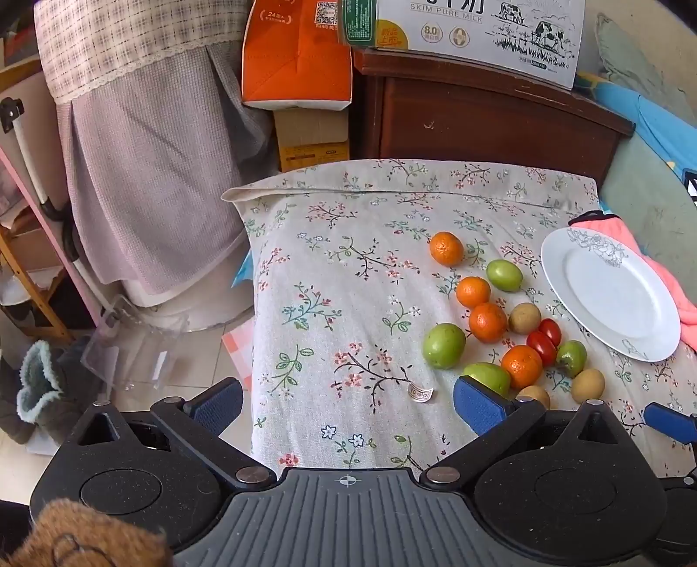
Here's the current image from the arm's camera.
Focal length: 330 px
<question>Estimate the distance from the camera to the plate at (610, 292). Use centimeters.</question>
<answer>about 28 cm</answer>
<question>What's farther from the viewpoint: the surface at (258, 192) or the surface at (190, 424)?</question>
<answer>the surface at (258, 192)</answer>
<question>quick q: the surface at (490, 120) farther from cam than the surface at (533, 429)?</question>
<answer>yes</answer>
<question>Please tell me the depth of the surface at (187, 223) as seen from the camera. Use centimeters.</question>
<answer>about 48 cm</answer>
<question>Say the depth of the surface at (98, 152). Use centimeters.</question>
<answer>about 33 cm</answer>
